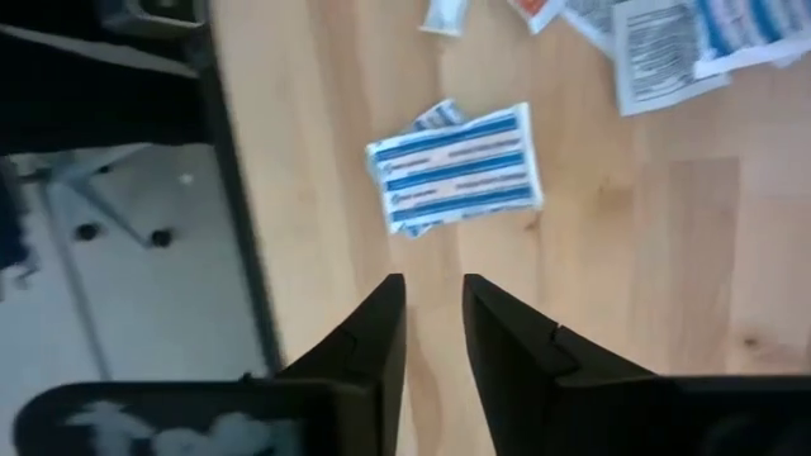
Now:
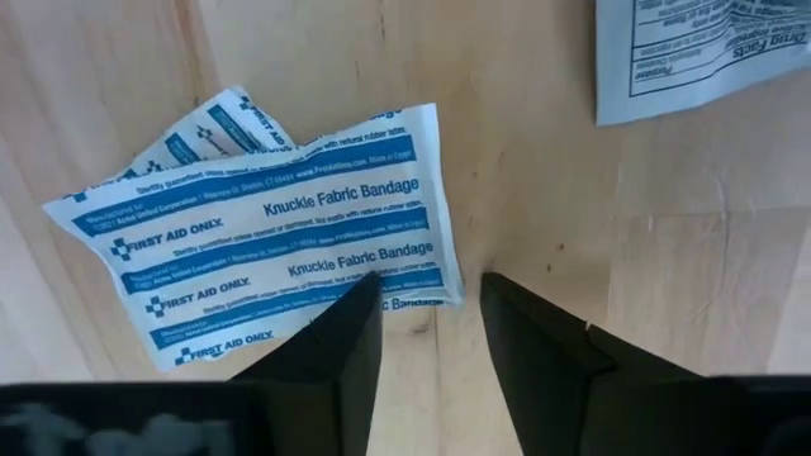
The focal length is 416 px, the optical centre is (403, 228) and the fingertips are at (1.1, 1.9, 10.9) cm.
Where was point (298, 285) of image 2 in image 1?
[459, 194]
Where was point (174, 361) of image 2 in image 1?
[397, 229]
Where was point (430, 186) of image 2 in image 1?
[524, 141]
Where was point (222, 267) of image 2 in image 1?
[426, 182]
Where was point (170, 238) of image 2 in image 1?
[407, 166]
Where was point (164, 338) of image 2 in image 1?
[396, 216]
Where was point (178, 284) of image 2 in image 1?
[407, 189]
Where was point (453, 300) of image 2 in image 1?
[537, 205]
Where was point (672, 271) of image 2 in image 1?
[669, 192]
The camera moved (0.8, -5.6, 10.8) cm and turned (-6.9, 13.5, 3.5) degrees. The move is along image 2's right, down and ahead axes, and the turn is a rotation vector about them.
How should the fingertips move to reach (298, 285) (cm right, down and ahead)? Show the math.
Same point in image 1: (459, 194)
Lens distortion: small
Corrected for the turn = (459, 194) rotated by (6.9, -13.5, -3.5) degrees = (357, 142)
Shift in y = 142 - 285 = -143 px
Pixels from centre = 142 - 228 = -86 px
Depth = (focal length · move down - pixels from centre · move ahead) / shift = (416 · (-5.6) - (-86) · 10.8) / (-143) = (-2329.6 - (-928.8)) / (-143) = -1400.8 / (-143) = 9.8 cm
Right of the camera = (x - centre x) · depth / focal length = (298 - 403) · 9.8 / 416 = -2.5 cm
Down from the camera = (y - centre y) · depth / focal length = (285 - 228) · 9.8 / 416 = 1.3 cm
Offset = (right, down, depth) - fingertips = (-2.5, 1.3, 9.8) - (1.1, 1.9, 10.9) = (-3.6, -0.6, -1.1) cm
Is that point where the fingertips would close? maybe
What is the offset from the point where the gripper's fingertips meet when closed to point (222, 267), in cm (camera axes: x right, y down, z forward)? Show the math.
Same point in image 1: (426, 182)
Lens distortion: small
Corrected for the turn = (426, 182) rotated by (6.9, -13.5, -3.5) degrees = (322, 131)
Shift in y = 131 - 267 = -136 px
Pixels from centre = 131 - 228 = -97 px
Depth = (focal length · move down - pixels from centre · move ahead) / shift = (416 · (-5.6) - (-97) · 10.8) / (-136) = (-2329.6 - (-1047.6)) / (-136) = -1282 / (-136) = 9.4 cm
Right of the camera = (x - centre x) · depth / focal length = (222 - 403) · 9.4 / 416 = -4.1 cm
Down from the camera = (y - centre y) · depth / focal length = (267 - 228) · 9.4 / 416 = 0.9 cm
Offset = (right, down, depth) - fingertips = (-4.1, 0.9, 9.4) - (1.1, 1.9, 10.9) = (-5.2, -1.0, -1.5) cm
Is that point where the fingertips would close? no
